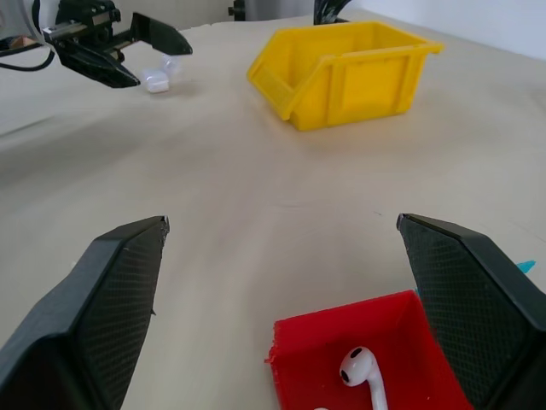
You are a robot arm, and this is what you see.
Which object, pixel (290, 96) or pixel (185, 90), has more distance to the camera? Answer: Pixel (185, 90) is deeper.
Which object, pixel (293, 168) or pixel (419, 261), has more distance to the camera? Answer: Pixel (293, 168) is deeper.
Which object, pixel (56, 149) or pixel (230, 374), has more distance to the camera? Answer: Pixel (56, 149) is deeper.
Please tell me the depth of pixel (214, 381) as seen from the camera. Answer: Maybe 171 mm.
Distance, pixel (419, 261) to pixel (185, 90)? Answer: Estimated: 433 mm.
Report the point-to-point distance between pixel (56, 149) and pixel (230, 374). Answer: Straight line: 296 mm.
